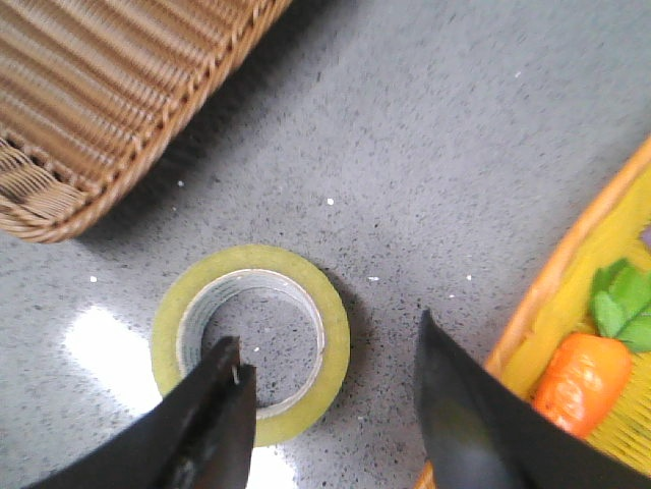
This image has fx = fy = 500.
### Cropping steadily from the left border, which object starts losing pixels first: the wide translucent yellow tape roll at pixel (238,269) or the carrot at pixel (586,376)?
the wide translucent yellow tape roll

### From the camera's perspective, is 'to the left of the wide translucent yellow tape roll' a wrong description of where the carrot is?
yes

### Is the brown basket at pixel (105,76) most distant from the left or right edge of the photo?
right

